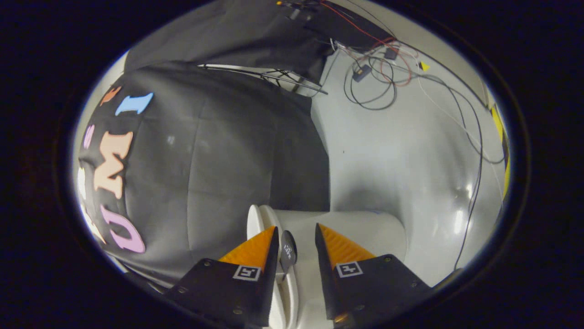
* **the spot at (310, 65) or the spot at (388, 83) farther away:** the spot at (310, 65)
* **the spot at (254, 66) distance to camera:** 664 millimetres
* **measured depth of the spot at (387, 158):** 384 millimetres
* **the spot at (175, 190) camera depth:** 474 millimetres
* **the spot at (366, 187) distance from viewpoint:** 473 millimetres
